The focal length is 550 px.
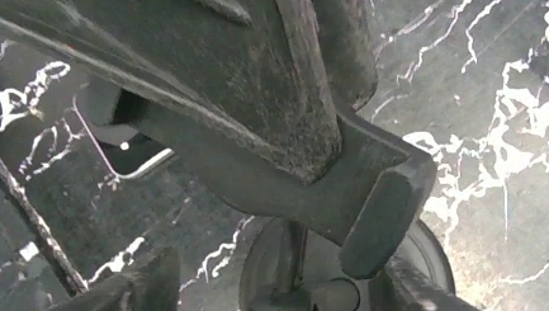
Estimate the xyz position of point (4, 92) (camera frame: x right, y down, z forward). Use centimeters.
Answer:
(-17.7, -4.1, 37.2)

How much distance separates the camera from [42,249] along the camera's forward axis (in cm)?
34.2

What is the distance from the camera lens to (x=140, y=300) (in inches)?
4.32

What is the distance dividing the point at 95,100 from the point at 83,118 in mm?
238

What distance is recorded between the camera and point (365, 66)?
14.0 centimetres

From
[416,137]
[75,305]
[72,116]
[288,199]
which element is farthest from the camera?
[72,116]

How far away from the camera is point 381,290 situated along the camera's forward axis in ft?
0.409

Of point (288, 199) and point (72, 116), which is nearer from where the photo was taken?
point (288, 199)

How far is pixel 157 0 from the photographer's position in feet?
0.329

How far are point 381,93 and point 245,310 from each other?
15.1 centimetres

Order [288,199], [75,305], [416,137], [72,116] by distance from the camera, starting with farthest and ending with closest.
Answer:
1. [72,116]
2. [416,137]
3. [288,199]
4. [75,305]

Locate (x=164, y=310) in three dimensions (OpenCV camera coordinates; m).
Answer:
(-0.026, 0.037, 0.129)

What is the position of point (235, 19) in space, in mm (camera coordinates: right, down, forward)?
(-7, -24, 98)

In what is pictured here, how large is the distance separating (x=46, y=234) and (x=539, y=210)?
294mm

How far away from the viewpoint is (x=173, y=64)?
0.106 m

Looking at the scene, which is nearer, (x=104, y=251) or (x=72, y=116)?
(x=104, y=251)

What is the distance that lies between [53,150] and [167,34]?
0.280 meters

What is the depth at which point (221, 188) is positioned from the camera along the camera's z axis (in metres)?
0.128

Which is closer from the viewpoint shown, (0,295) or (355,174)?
(355,174)

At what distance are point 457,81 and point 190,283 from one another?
0.649 feet

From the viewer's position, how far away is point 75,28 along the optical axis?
0.105 metres

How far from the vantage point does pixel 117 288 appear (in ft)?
0.352

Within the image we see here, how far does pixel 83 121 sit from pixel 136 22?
0.263 meters
